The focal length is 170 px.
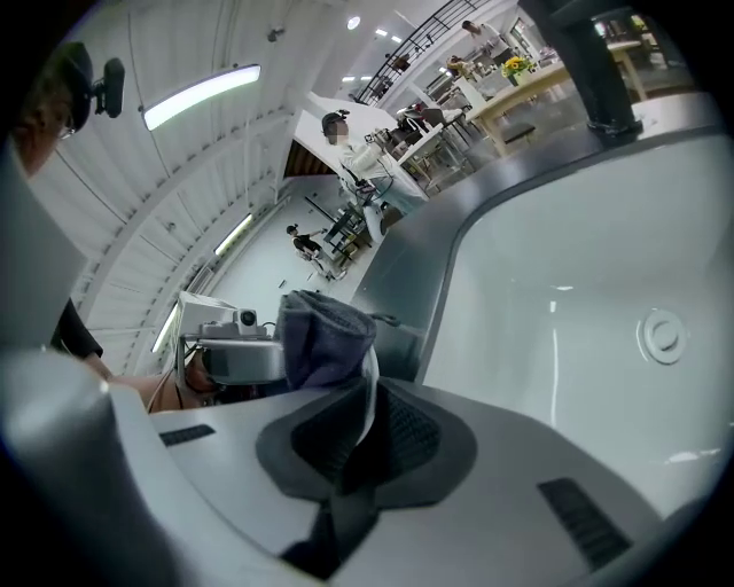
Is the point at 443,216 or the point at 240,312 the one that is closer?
the point at 240,312

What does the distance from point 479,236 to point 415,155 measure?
2494mm

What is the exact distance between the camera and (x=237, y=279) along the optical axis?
398.3cm

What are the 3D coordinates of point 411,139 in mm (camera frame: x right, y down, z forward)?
(652, -2505, 2206)

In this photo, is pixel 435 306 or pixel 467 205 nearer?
pixel 435 306

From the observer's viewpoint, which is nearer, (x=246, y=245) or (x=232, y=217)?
(x=232, y=217)

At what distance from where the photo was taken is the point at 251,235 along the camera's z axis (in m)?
3.982

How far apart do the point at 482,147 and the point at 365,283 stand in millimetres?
2698

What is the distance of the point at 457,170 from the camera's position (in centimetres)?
174.8

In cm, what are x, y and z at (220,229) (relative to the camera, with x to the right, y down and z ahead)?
(-301.8, -130.1, 272.9)

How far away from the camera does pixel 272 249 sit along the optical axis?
4.460 metres

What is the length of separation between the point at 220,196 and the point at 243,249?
192.0 cm

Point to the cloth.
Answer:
(323,339)

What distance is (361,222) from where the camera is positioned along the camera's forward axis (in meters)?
3.774

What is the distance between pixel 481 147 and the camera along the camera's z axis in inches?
63.08

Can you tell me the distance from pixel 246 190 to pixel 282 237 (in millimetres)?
1992

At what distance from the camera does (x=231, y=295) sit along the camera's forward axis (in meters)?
3.879

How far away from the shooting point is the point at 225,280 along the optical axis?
12.421 ft
